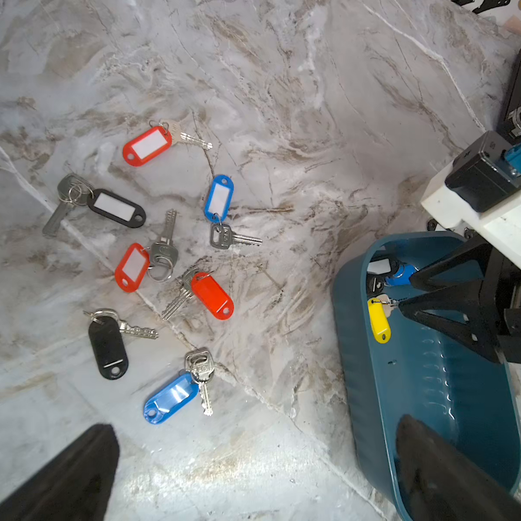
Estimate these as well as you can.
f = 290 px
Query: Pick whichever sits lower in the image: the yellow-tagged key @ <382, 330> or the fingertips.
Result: The fingertips.
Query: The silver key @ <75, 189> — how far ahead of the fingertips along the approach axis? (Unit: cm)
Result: 18.8 centimetres.
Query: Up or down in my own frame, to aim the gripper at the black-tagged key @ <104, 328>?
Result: Down.
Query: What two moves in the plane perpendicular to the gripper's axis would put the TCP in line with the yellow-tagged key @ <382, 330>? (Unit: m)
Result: 0.138 metres right and 0.113 metres down.
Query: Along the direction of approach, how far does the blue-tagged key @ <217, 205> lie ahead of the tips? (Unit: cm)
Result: 21.8 centimetres.
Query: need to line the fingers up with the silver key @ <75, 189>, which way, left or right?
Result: Left.
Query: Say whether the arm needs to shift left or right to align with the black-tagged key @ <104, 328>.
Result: Left.
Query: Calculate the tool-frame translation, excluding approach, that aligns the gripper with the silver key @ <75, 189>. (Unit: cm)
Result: 15.4 centimetres left and 3.4 centimetres up.
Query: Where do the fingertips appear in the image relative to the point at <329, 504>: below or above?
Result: Above.
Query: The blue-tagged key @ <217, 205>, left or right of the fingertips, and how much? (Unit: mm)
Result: 39 millimetres left.
